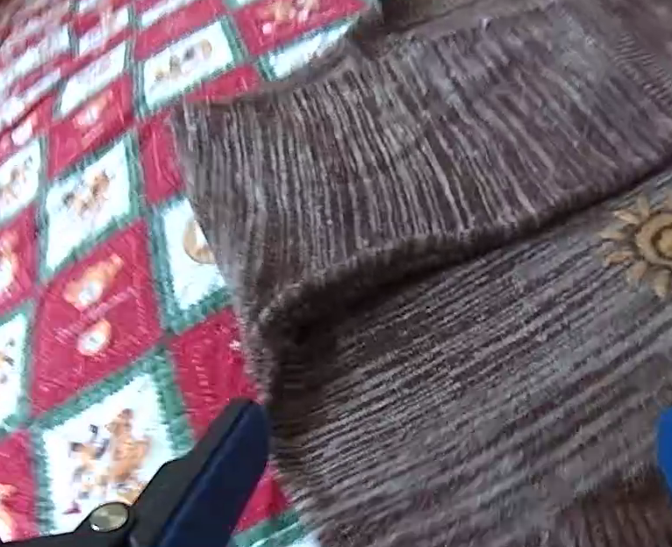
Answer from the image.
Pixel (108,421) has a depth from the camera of 8.6 in.
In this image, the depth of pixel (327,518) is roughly 6.2 in.
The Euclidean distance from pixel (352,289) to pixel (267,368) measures 1.6 in.
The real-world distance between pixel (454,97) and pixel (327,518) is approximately 7.9 in.
